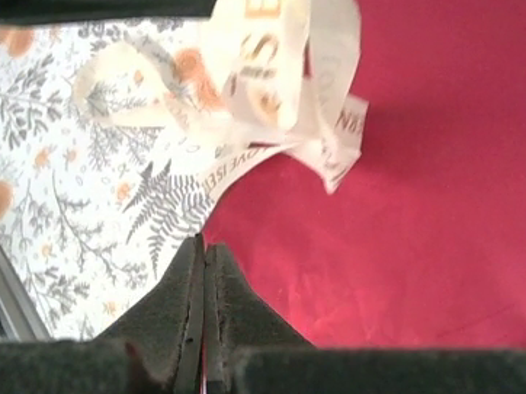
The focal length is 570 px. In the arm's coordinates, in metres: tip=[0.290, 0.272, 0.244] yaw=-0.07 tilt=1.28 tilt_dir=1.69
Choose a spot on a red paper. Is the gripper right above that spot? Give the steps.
Red paper: pixel (503, 217)
Spot straight below the gripper: (402, 325)
Error right in the picture: about 0.059 m
Error up in the picture: about 0.050 m
Picture right, in the arm's axes = (cos(yaw), sin(yaw)) = (cos(-0.07), sin(-0.07)) = (0.998, -0.070)
Picture up, in the arm's axes = (-sin(yaw), cos(yaw)) = (0.070, 0.998)
Move = error right * picture right + error up * picture up = 0.059 * (0.998, -0.070) + 0.050 * (0.070, 0.998) = (0.062, 0.046) m
Goal = tip + move = (0.290, 0.272) + (0.062, 0.046) = (0.352, 0.318) m
Length of the move = sqrt(0.062^2 + 0.046^2) = 0.077 m
Lined up (within 0.02 m)? 0.077 >= 0.02, so no
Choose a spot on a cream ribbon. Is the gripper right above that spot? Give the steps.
Cream ribbon: pixel (286, 7)
Spot straight below the gripper: (402, 325)
Error right in the picture: about 0.030 m, after correcting for the viewing angle (in raw pixels, the point is left of the landing spot)
Error up in the picture: about 0.059 m
Picture right, in the arm's axes = (cos(yaw), sin(yaw)) = (cos(-0.07), sin(-0.07)) = (0.998, -0.070)
Picture up, in the arm's axes = (-sin(yaw), cos(yaw)) = (0.070, 0.998)
Move = error right * picture right + error up * picture up = 0.030 * (0.998, -0.070) + 0.059 * (0.070, 0.998) = (0.034, 0.057) m
Goal = tip + move = (0.290, 0.272) + (0.034, 0.057) = (0.324, 0.329) m
Length of the move = sqrt(0.034^2 + 0.057^2) = 0.066 m
Lined up (within 0.02 m)? 0.066 >= 0.02, so no
